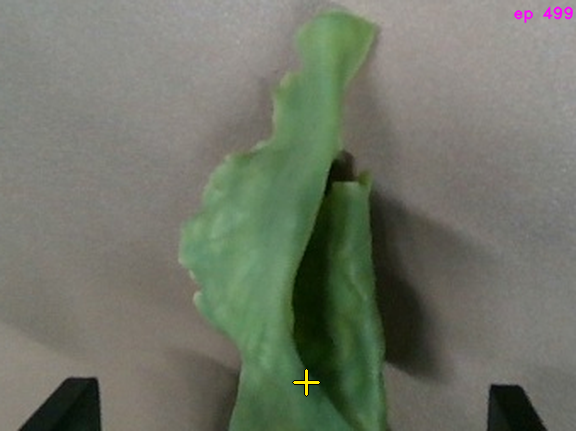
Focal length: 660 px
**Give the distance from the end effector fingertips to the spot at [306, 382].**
3.7 centimeters

